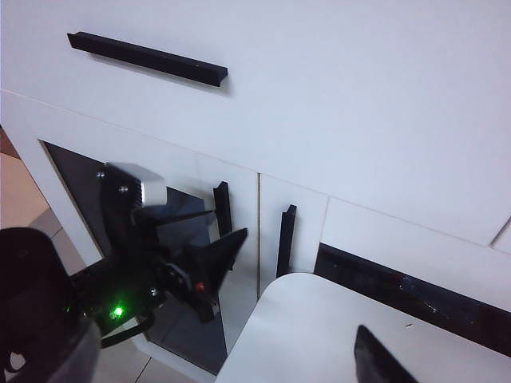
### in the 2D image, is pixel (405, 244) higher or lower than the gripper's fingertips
In the 2D image, pixel (405, 244) appears higher than the gripper's fingertips.

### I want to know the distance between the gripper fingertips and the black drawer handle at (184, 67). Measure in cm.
About 22.8 centimeters from the black drawer handle at (184, 67).

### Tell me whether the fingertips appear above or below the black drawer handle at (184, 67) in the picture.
In the picture, the fingertips are below the black drawer handle at (184, 67).

